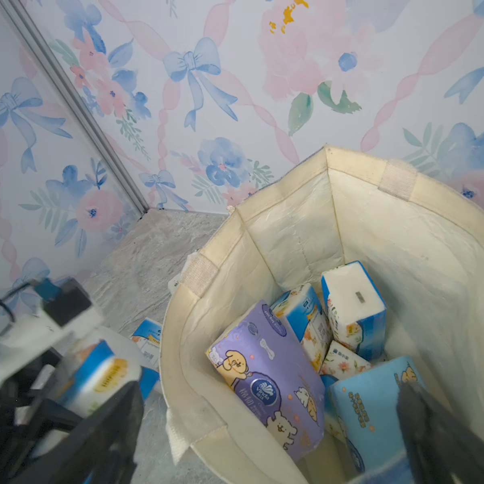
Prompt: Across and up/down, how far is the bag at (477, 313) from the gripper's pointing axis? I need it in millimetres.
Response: 176 mm to the right and 71 mm down

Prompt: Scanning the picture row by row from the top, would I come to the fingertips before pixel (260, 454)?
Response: yes

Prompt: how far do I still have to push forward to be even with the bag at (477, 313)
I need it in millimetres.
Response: 125 mm

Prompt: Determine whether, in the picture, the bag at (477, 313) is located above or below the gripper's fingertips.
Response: above

